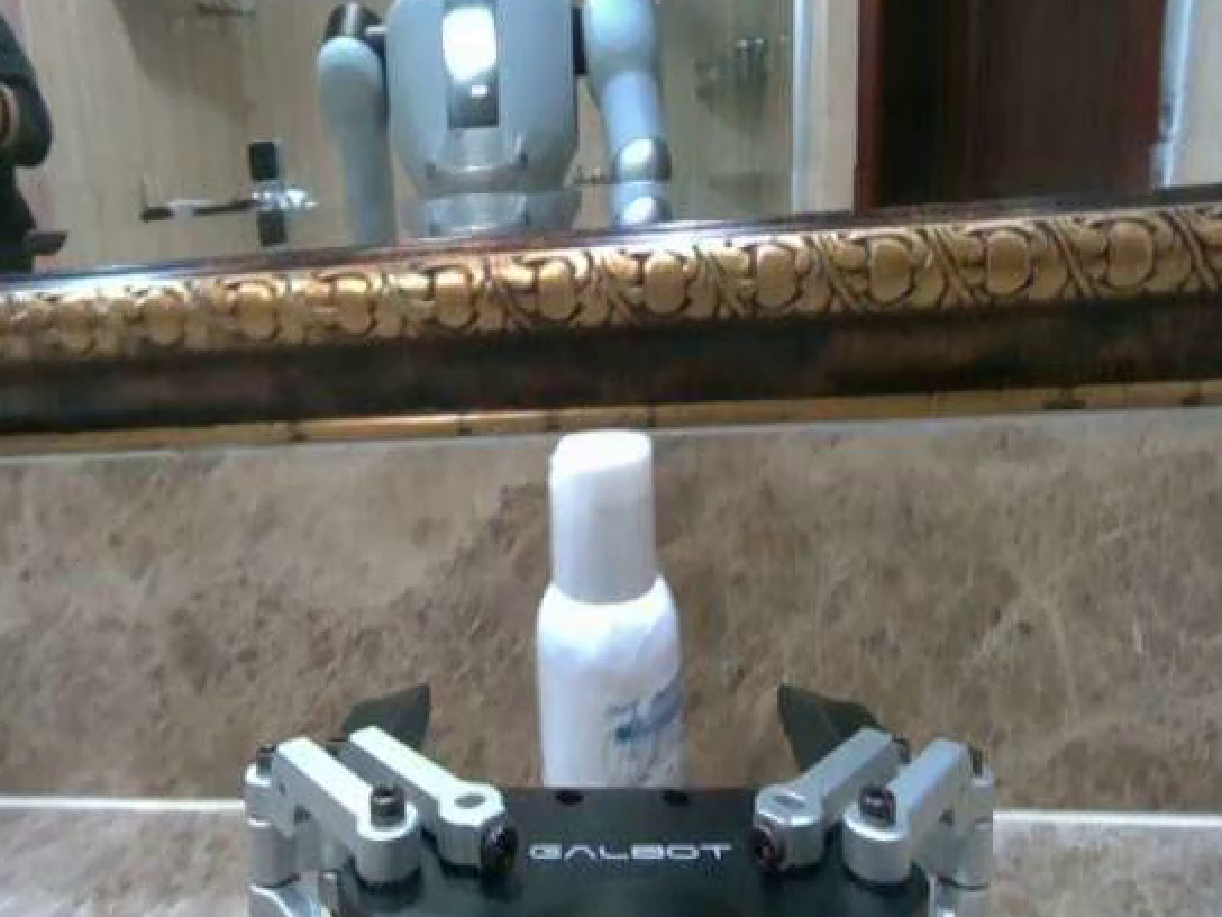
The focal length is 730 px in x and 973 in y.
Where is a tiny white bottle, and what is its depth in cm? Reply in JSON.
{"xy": [605, 610], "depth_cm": 18.1}
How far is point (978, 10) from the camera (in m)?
1.165
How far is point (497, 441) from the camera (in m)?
0.293
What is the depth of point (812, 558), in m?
0.287
